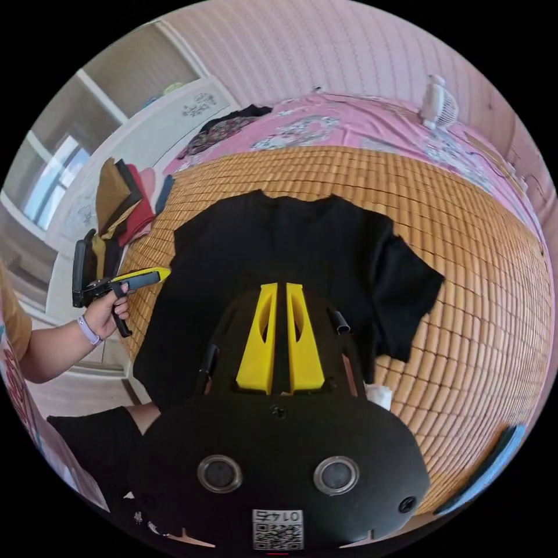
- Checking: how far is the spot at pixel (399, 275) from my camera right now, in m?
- around 0.206 meters
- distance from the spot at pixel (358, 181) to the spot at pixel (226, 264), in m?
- around 0.340 meters
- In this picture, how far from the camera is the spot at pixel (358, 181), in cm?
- around 29.4 centimeters
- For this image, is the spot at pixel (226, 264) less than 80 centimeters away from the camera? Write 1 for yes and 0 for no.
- 1
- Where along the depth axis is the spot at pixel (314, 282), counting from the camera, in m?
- around 0.250 meters
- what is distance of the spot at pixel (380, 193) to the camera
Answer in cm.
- around 26.8 centimeters
